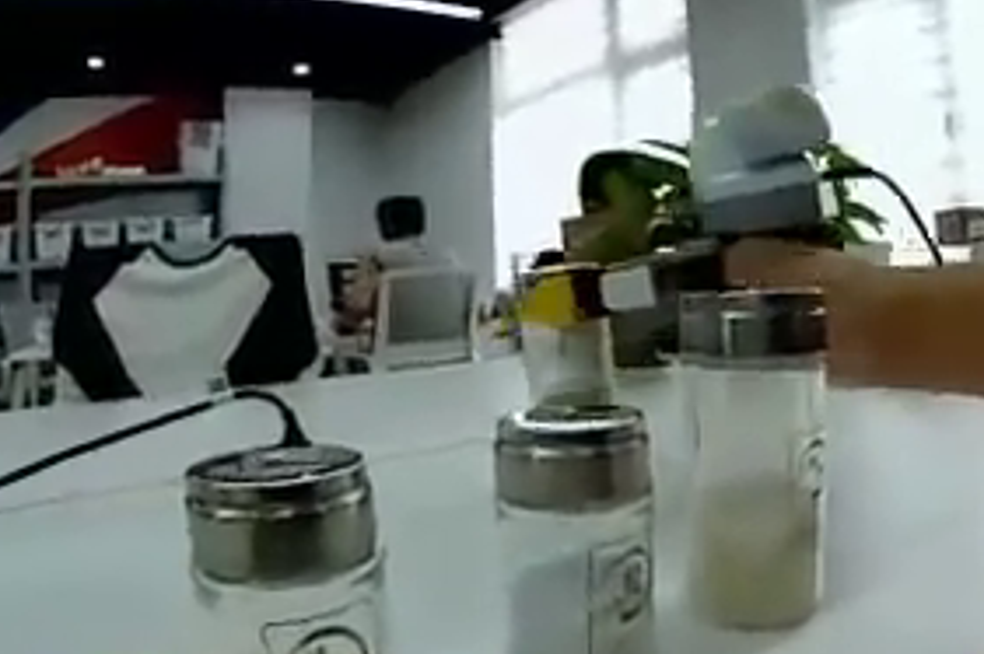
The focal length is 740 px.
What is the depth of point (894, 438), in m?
0.548
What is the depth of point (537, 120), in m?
4.097
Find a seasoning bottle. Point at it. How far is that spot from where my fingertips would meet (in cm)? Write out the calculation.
Where the fingertips would meet: pixel (545, 644), depth ≈ 12.4 cm
Seasoning bottle: pixel (751, 347), depth ≈ 24.0 cm
Forward = object depth − fingertip depth = 24.0 − 12.4 = 11.6 cm
Right of the fingertips ≈ 6.6 cm
Down from the fingertips ≈ -5.5 cm
Total distance = √(forward² + right² + down²) = √(11.6² + 6.6² + (-5.5)²) = 14.4 cm
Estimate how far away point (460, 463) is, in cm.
53.6
